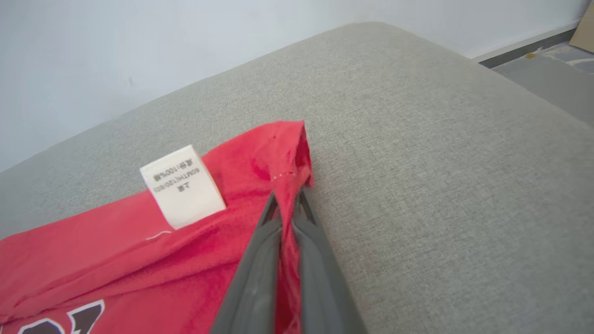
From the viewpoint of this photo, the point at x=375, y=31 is 321 mm away.
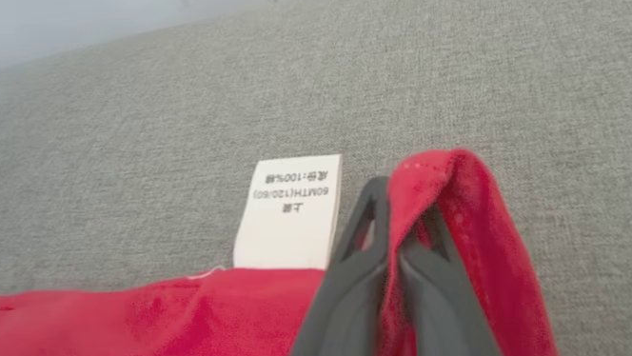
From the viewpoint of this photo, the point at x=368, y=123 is 179 mm away.
